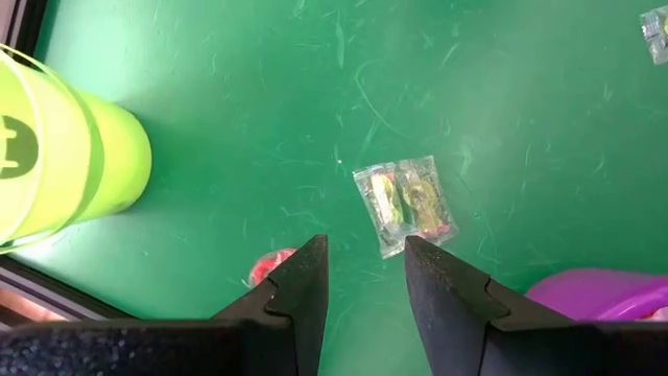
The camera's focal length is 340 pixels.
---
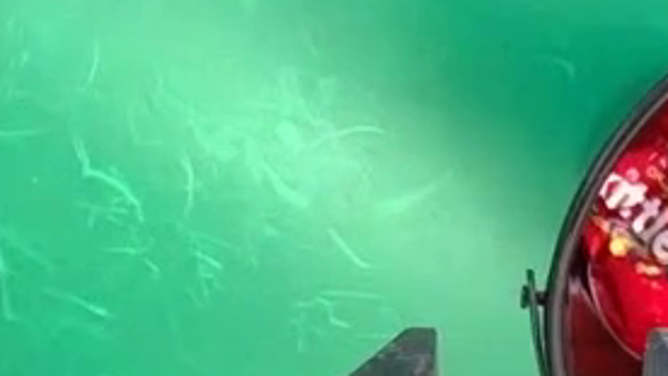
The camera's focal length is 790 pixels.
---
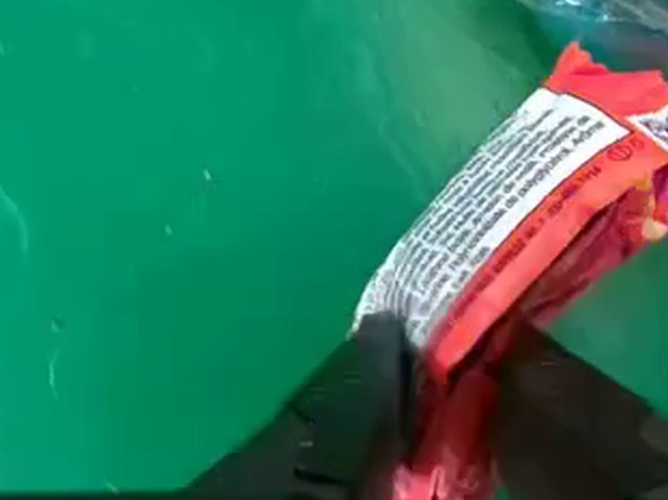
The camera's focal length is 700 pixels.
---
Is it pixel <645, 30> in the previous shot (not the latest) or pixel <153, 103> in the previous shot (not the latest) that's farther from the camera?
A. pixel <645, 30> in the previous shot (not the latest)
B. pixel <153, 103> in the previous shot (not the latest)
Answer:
B.
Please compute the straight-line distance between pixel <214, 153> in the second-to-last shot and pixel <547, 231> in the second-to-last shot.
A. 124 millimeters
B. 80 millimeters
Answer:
A.
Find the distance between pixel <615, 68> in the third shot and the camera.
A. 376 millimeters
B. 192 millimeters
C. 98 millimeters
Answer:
C.
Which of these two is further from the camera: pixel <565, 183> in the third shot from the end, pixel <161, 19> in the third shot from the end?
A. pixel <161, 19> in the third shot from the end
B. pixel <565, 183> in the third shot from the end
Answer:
A.
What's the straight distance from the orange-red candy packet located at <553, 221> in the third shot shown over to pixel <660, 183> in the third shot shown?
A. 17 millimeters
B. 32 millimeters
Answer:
A.
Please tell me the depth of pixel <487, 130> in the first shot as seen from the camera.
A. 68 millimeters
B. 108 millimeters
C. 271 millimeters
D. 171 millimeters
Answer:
C.
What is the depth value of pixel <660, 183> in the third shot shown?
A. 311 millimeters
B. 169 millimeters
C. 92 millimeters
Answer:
C.
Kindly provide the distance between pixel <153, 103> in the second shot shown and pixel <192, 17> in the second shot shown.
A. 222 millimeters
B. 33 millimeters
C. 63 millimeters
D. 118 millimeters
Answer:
B.
